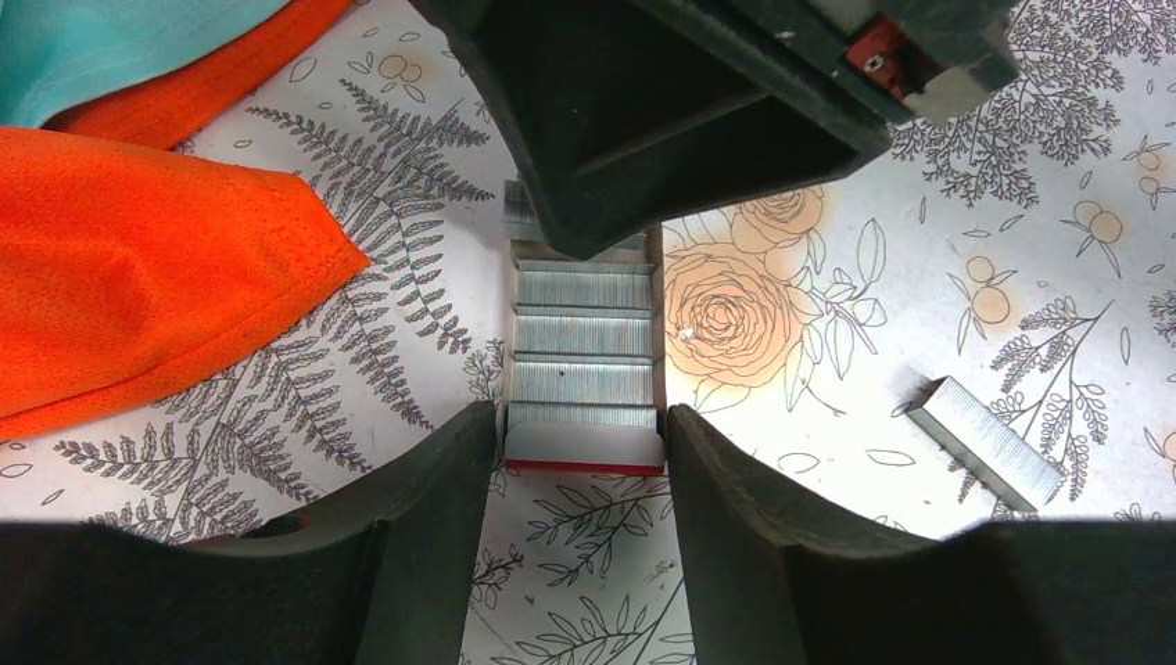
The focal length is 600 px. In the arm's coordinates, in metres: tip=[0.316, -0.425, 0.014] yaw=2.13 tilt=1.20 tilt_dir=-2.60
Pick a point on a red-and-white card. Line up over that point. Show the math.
Red-and-white card: at (583, 446)
Going straight down, the gripper lands at: (582, 413)
Offset right in the image ≈ 0.001 m
Offset up in the image ≈ -0.009 m
Image right, in the arm's axes = (cos(yaw), sin(yaw)) = (cos(2.13), sin(2.13)) = (-0.531, 0.848)
Image up, in the arm's axes = (-sin(yaw), cos(yaw)) = (-0.848, -0.531)
Move = offset right × image right + offset up × image up = 0.001 × (-0.531, 0.848) + (-0.009) × (-0.848, -0.531) = (0.007, 0.006) m
Target = tip + move = (0.316, -0.425) + (0.007, 0.006) = (0.323, -0.419) m
Length of the move = √(0.007² + 0.006²) = 0.009 m
Lined up to begin with (within 0.02 m)? 0.009 < 0.02, so yes
